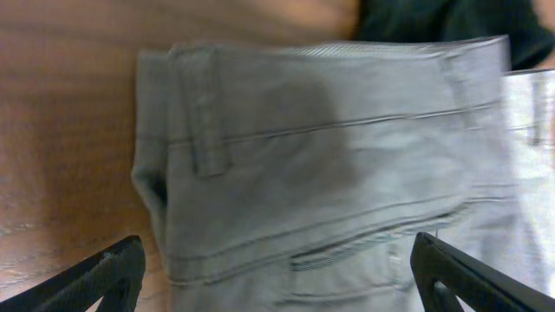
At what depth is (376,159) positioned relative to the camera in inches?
6.35

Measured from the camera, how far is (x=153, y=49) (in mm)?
133

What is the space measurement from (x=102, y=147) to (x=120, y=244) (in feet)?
0.178

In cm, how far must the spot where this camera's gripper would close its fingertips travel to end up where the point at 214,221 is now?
4.4

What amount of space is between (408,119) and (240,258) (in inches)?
4.98

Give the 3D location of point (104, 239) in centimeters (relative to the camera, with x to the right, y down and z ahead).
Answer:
(-7.3, 3.6, 11.9)

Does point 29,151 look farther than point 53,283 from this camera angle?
Yes

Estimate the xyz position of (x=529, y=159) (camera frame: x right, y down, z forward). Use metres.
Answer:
(0.184, 0.003, 0.201)

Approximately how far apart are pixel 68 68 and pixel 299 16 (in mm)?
133

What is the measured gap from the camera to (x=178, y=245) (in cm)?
12.5

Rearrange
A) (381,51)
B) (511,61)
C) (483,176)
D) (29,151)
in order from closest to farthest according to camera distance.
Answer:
1. (29,151)
2. (381,51)
3. (483,176)
4. (511,61)

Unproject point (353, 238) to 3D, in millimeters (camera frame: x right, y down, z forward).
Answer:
(43, 46, 154)

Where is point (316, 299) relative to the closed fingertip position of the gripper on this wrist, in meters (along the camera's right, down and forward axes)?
(0.022, 0.042, 0.053)

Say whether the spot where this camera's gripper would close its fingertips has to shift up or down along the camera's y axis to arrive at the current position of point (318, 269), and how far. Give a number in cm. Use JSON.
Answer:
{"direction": "down", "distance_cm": 2.6}

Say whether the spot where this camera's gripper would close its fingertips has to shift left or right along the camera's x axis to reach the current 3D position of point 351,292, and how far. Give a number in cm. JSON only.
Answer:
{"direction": "right", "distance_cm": 4.3}

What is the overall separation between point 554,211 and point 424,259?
0.671 feet

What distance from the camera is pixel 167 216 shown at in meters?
0.127

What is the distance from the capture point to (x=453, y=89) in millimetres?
183

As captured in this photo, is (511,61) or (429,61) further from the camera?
(511,61)

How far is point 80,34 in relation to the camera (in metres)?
0.117

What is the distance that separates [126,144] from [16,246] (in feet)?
0.175

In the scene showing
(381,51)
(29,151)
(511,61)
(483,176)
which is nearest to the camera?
(29,151)

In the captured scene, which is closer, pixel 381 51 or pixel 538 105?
pixel 381 51

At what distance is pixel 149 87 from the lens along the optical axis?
129 millimetres

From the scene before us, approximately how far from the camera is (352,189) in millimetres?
155

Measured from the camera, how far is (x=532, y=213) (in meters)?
0.204

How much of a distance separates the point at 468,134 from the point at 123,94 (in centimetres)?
20.9
